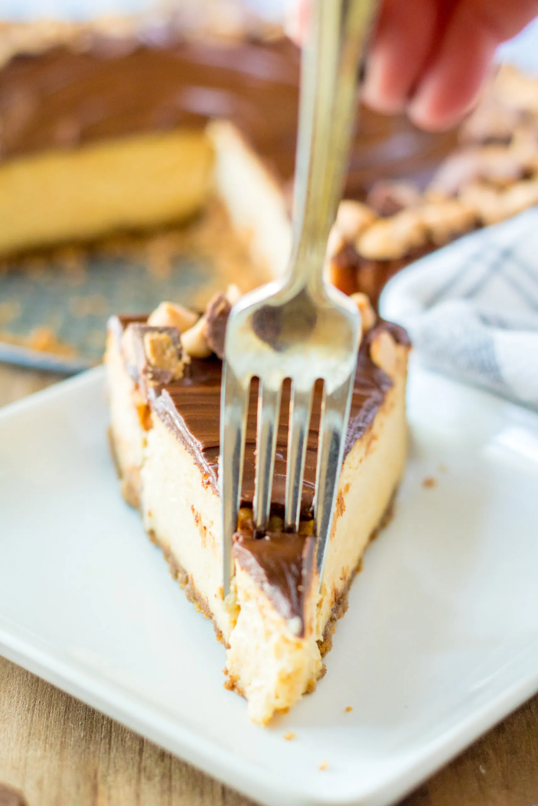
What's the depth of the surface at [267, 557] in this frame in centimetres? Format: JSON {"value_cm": 23.1}
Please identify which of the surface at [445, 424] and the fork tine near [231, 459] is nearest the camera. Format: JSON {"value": "fork tine near [231, 459]"}
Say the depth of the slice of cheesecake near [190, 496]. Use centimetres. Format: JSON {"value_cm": 26.3}
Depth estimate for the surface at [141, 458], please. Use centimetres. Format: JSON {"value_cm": 28.6}
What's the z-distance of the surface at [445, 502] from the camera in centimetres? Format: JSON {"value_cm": 29.4}
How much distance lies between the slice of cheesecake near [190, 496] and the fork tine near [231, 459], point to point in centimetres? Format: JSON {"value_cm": 3.3}
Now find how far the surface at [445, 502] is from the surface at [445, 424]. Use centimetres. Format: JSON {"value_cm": 2.9}
